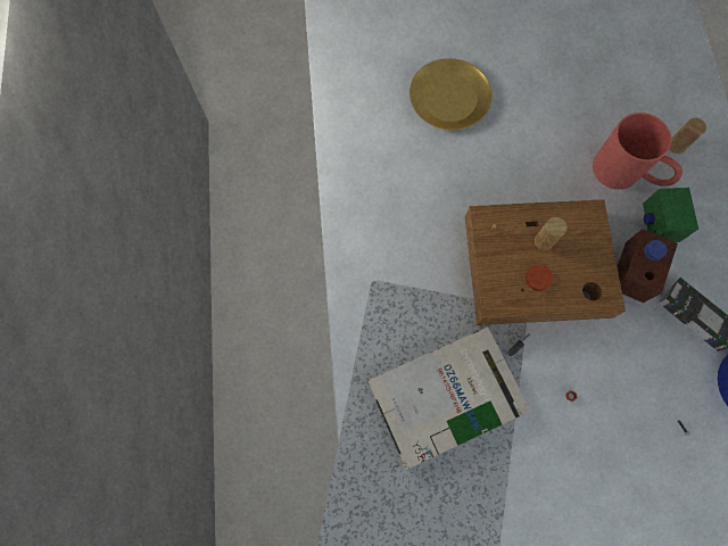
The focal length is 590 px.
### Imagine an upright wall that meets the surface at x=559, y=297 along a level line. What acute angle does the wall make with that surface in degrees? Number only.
90

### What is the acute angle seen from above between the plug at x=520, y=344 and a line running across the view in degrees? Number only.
42

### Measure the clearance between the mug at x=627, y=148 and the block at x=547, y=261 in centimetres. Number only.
4.6

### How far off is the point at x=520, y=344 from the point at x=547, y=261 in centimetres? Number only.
12.4

